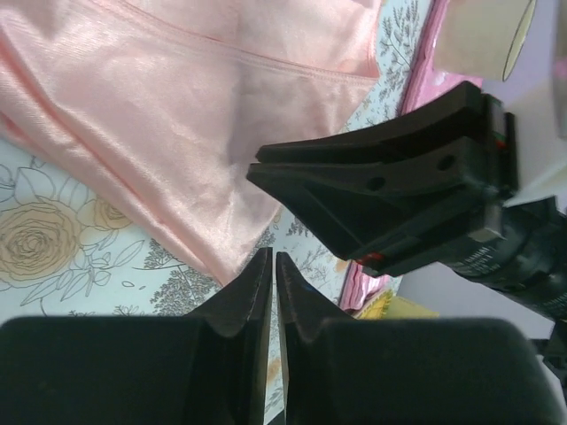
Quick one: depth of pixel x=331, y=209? 0.19 m.
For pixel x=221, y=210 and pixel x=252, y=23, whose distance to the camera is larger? Pixel x=221, y=210.
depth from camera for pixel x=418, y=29 0.38 m.
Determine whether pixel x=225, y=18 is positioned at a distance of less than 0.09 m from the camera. No.
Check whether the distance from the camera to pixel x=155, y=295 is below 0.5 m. Yes.
